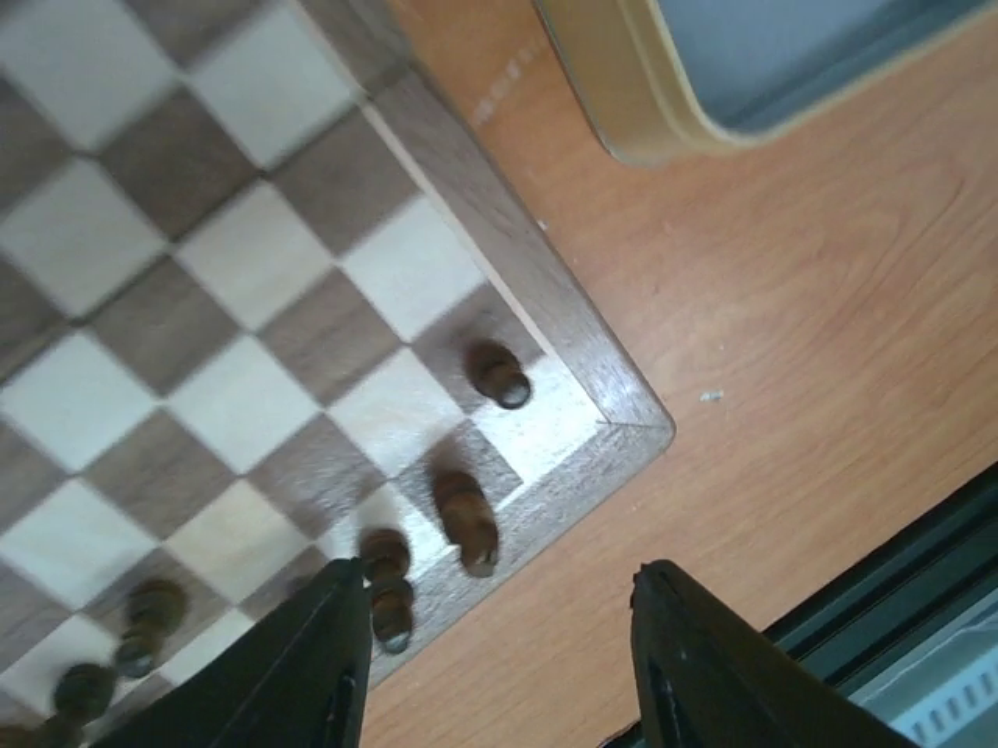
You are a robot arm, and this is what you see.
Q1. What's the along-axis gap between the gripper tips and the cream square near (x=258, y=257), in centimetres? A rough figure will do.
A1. 9 cm.

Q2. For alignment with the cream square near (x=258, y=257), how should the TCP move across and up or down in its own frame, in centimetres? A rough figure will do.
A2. 7 cm left / 3 cm up.

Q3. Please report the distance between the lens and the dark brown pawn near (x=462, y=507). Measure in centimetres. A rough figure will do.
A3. 17 cm.

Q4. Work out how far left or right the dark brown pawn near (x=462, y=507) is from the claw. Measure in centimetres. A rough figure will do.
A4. 1 cm left.

